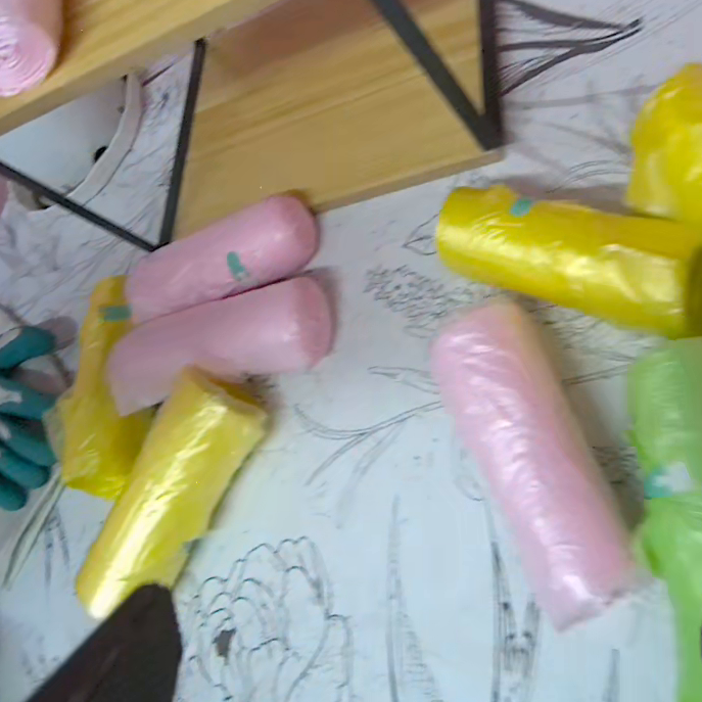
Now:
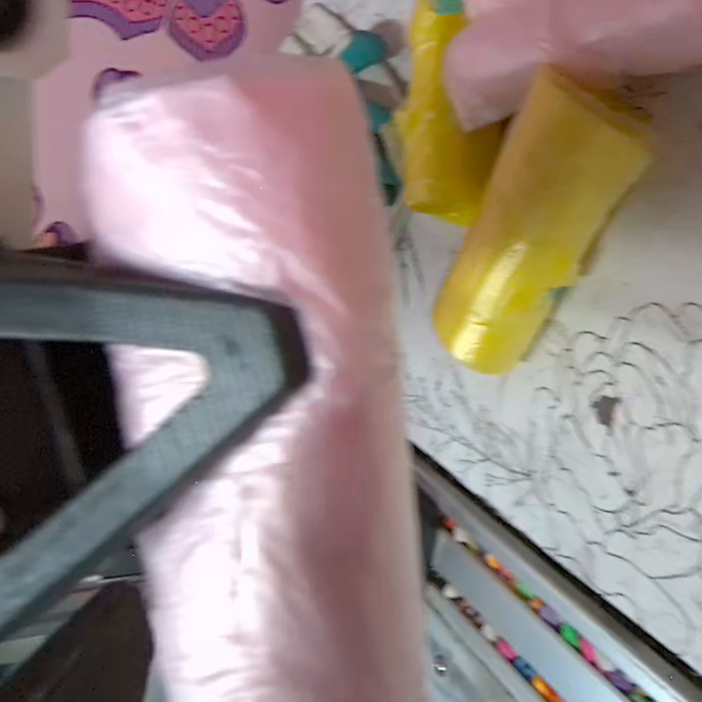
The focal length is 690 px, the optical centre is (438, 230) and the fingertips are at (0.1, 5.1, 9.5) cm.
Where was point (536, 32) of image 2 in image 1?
[183, 340]
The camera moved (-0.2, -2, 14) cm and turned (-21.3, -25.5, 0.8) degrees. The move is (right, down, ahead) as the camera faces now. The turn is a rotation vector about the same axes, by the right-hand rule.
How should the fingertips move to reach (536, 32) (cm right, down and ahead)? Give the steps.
Same point in image 1: (183, 340)
Lens distortion: small, but non-square pixels can throw off triangulation
Estimated depth ≈ 31.3 cm
Right of the camera ≈ 4.5 cm
Down from the camera ≈ -8.4 cm
Offset = (right, down, depth) − fingertips = (4.5, -8.4, 31.3) − (0.1, 5.1, 9.5) = (4.4, -13.5, 21.8) cm
Would closing now pinch that exact spot? no
